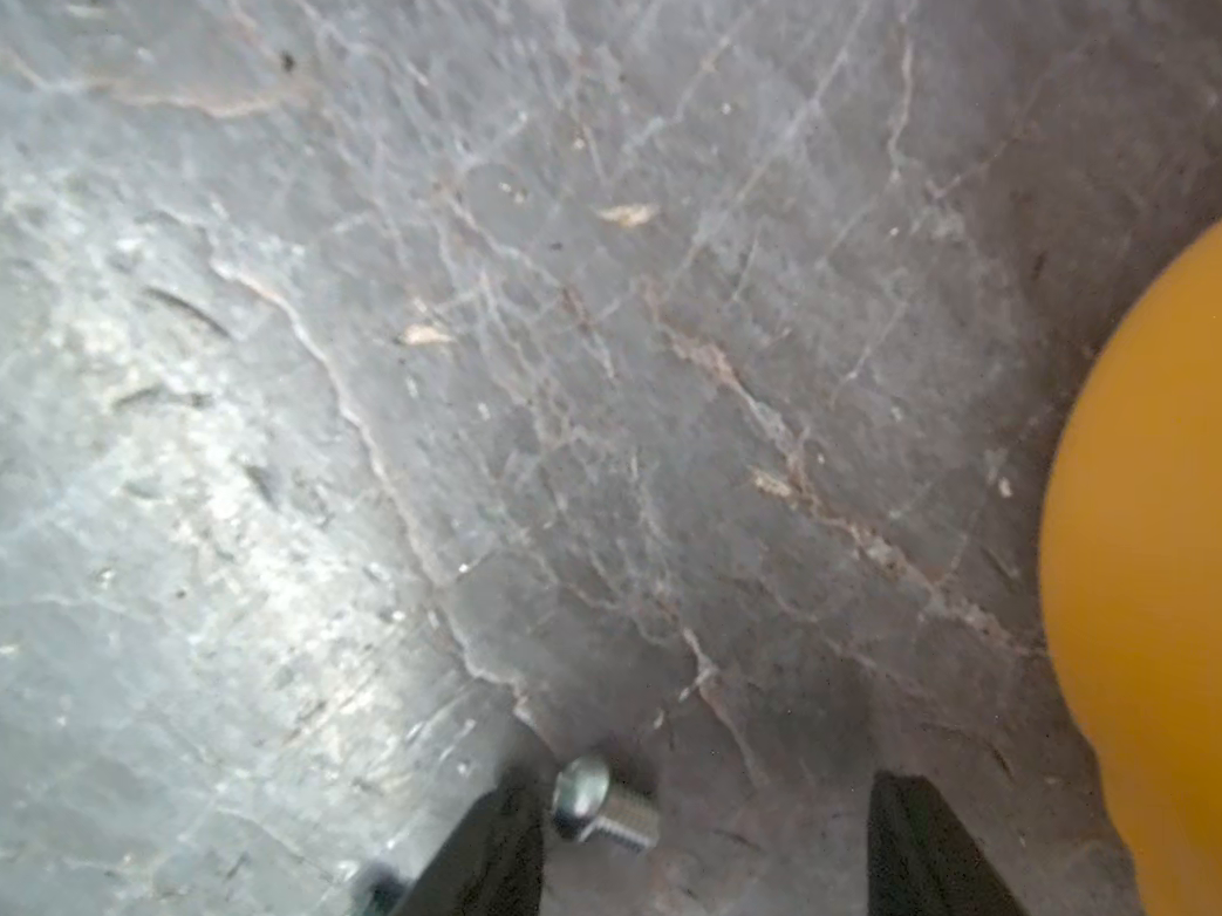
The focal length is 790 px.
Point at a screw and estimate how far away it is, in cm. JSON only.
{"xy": [593, 808], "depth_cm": 10.0}
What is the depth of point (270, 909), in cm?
9.7
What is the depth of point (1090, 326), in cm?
9.3
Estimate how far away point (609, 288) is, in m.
0.085
